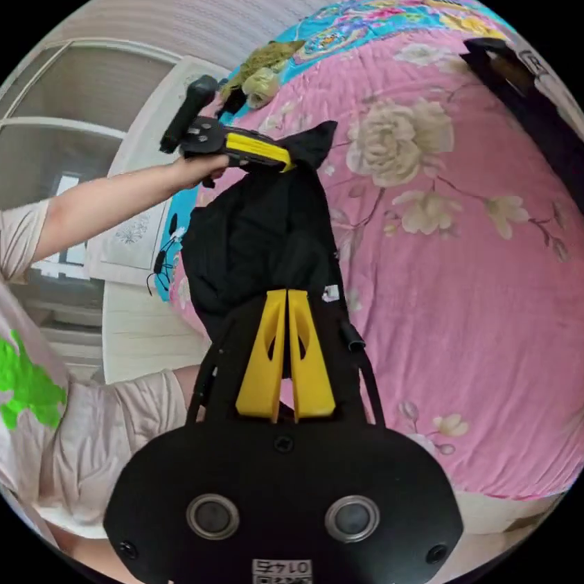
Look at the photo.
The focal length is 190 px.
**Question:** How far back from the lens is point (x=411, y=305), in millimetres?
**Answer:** 193 millimeters from the camera.

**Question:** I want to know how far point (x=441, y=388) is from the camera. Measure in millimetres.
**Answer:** The depth is 156 millimeters.

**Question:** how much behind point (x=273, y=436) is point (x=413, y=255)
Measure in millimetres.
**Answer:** About 150 millimeters.

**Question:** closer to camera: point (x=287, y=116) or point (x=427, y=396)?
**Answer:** That's point (x=427, y=396).

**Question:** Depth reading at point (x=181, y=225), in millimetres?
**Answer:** About 858 millimeters.

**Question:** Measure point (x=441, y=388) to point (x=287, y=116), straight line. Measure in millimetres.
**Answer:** Just about 610 millimeters.

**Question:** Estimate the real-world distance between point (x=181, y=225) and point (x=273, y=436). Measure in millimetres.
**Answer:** My estimate is 1053 millimeters.

